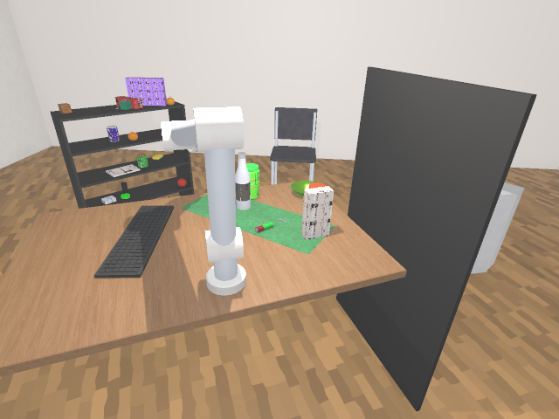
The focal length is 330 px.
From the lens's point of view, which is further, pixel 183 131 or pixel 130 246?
pixel 130 246

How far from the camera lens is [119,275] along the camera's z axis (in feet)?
3.162

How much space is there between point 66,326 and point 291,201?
904mm

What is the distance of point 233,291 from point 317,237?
39.4 cm

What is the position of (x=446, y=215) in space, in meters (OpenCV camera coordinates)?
(0.596, 0.020, 1.183)

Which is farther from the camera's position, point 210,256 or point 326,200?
point 326,200

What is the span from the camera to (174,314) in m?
0.850

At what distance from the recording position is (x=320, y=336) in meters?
1.875

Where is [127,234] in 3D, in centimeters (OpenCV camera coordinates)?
(-52.2, 8.6, 114.5)

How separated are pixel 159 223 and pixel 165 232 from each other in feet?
0.152

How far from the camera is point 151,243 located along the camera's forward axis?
3.613 feet

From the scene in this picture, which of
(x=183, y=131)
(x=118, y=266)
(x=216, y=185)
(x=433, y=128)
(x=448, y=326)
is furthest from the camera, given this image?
(x=448, y=326)

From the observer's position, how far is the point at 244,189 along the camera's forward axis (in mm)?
1312

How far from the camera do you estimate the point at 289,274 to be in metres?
1.001

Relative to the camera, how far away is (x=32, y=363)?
28.78 inches

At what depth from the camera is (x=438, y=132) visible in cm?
116.7

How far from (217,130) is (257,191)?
786 mm
